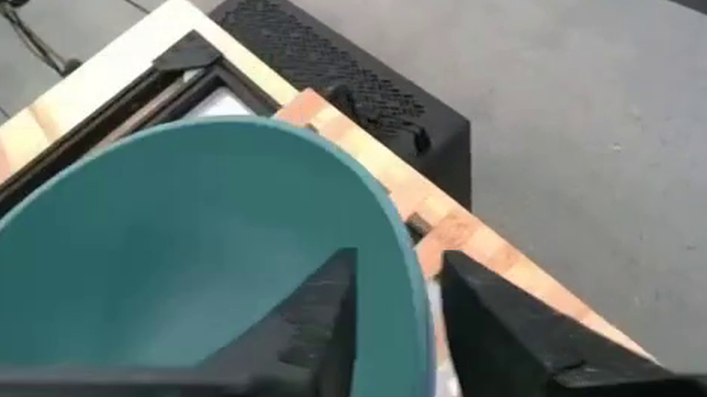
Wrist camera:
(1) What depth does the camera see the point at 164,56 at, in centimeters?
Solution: about 51.7 centimeters
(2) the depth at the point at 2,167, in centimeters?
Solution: about 51.2 centimeters
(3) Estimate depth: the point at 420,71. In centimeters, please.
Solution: about 132.2 centimeters
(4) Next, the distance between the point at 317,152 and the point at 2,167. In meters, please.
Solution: about 0.515 meters
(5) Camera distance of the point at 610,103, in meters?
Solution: about 1.164 meters
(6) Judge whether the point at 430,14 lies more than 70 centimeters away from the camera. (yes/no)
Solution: yes
